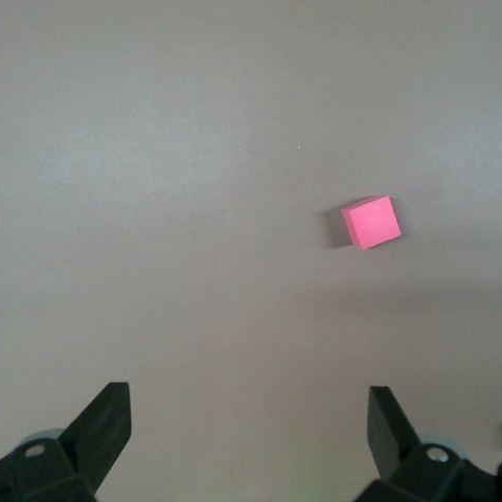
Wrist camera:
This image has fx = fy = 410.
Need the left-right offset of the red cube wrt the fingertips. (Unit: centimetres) right by 14.4
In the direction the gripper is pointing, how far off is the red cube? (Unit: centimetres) 40.9
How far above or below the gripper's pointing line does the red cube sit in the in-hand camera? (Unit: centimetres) up by 7.3
